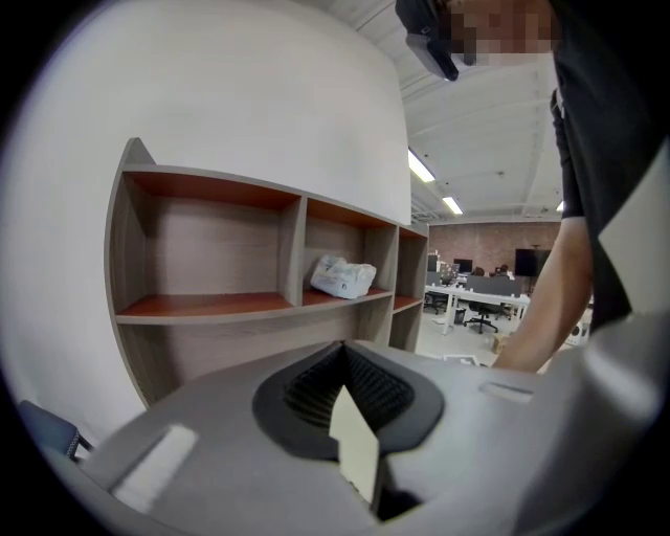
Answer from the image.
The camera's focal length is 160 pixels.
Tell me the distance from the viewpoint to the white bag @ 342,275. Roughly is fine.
14 in
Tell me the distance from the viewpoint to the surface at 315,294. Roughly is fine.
15 in
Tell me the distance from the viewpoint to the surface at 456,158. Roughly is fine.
74 in
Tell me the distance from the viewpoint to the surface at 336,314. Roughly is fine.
20 in
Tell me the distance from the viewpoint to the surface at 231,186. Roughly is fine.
8 in
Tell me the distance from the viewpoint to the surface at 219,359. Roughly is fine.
12 in
